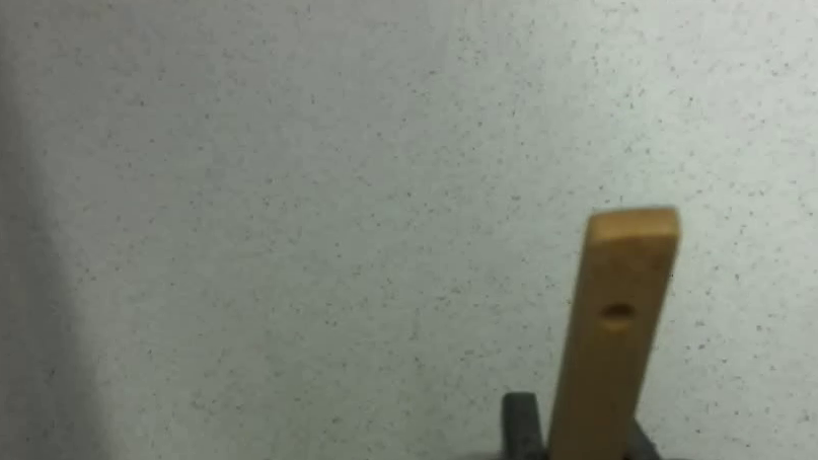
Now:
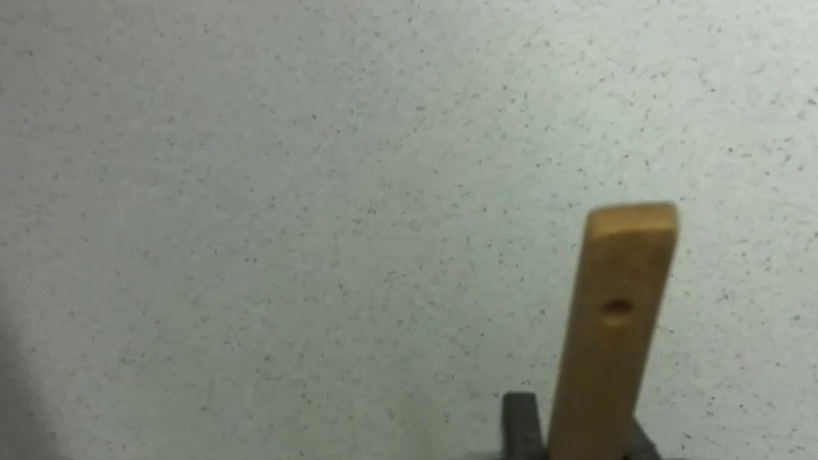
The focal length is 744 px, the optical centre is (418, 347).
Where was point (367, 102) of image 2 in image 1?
[462, 189]
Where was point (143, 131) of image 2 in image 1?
[241, 190]
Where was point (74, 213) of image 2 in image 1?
[164, 258]
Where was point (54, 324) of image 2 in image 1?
[130, 362]
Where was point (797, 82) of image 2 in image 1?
out of view
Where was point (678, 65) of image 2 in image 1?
[777, 190]
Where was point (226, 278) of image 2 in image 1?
[304, 339]
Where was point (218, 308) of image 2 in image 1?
[292, 367]
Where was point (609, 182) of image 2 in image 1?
[696, 295]
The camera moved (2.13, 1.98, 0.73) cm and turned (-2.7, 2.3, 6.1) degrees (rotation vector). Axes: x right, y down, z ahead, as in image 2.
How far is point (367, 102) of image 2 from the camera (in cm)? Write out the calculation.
Same point in image 1: (462, 189)
Lens distortion: small
Corrected for the turn = (462, 189) rotated by (2.7, -2.3, -6.1) degrees = (413, 150)
Parallax in y = 150 - 102 = 48 px
Pixels from centre = 150 - 347 = -197 px
Depth = (focal length × move down - pixels from centre × move ahead) / parallax = (744 × 1.98 - (-197) × 0.73) / 48 = (1473.12 - (-143.81)) / 48 = 1616.93 / 48 = 33.7 cm
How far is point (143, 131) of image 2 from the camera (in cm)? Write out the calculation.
Same point in image 1: (241, 190)
Lens distortion: small
Corrected for the turn = (241, 190) rotated by (2.7, -2.3, -6.1) degrees = (189, 173)
Parallax in x = 189 - 143 = 46 px
Pixels from centre = 189 - 418 = -229 px
Depth = (focal length × move right - pixels from centre × move ahead) / parallax = (744 × 2.13 - (-229) × 0.73) / 46 = (1584.72 - (-167.17)) / 46 = 1751.89 / 46 = 38.1 cm
